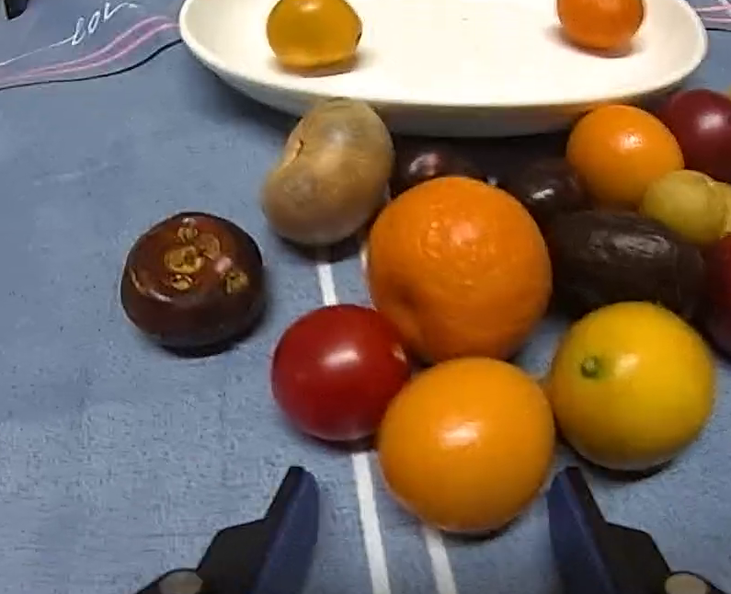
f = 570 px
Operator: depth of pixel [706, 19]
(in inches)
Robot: 12 inches.
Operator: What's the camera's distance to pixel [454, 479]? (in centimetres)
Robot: 10 centimetres.
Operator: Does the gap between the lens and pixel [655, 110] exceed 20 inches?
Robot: No.
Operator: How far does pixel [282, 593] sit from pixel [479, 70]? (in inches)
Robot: 9 inches.
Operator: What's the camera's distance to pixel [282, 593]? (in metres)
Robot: 0.09 metres.
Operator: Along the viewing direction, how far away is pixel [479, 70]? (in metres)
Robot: 0.24 metres.
